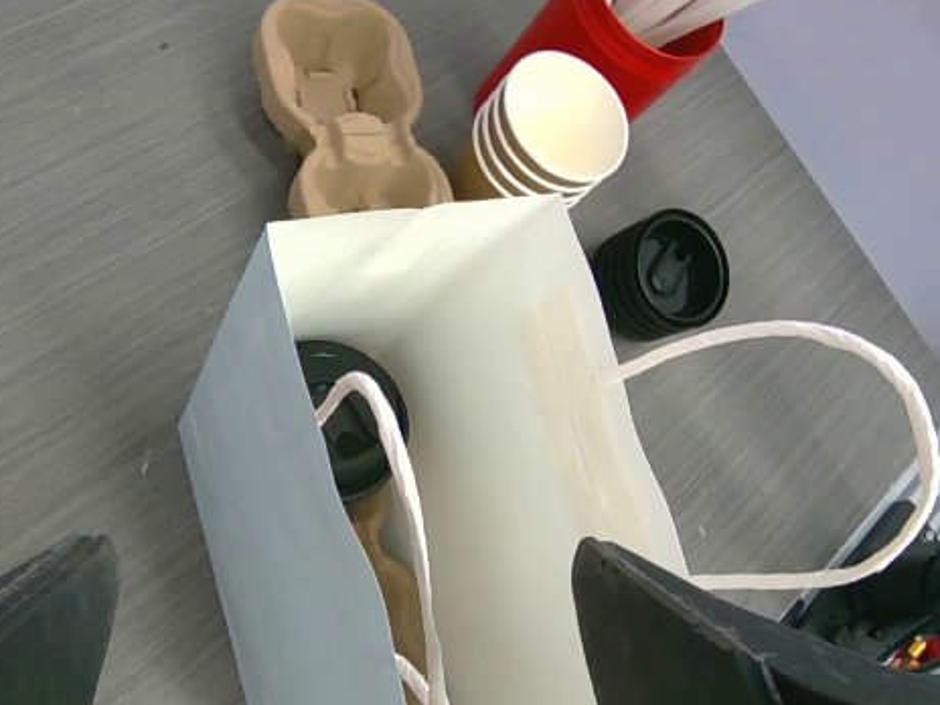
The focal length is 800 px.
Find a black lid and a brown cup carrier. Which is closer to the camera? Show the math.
Black lid: at (361, 468), depth: about 38.2 cm
Brown cup carrier: at (333, 53), depth: about 55.2 cm
Depths: 38.2 < 55.2
Closer to the camera: black lid
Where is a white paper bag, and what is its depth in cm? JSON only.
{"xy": [468, 300], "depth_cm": 34.9}
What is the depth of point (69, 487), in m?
0.465
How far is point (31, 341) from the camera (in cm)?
47.5
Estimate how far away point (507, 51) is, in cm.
59.5
